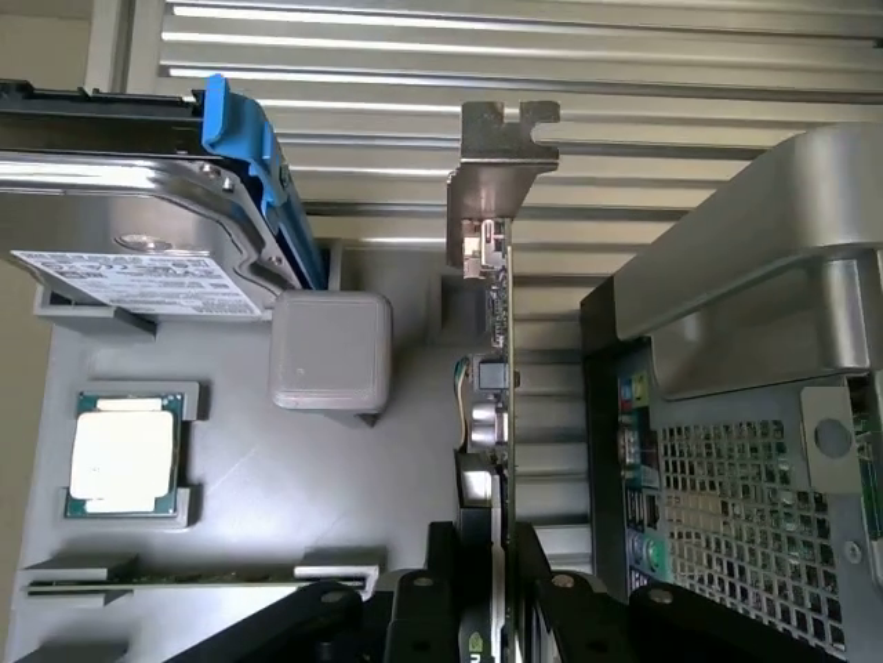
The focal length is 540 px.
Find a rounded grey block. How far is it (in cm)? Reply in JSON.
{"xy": [327, 354], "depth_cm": 12.7}
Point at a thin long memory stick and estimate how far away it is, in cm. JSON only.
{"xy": [193, 575], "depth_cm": 24.3}
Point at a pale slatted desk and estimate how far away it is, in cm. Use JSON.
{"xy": [552, 54], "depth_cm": 31.9}
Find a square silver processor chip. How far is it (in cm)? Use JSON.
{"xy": [124, 457], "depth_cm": 23.7}
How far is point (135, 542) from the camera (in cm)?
24.3
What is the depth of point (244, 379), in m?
0.262
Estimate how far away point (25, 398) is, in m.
0.258
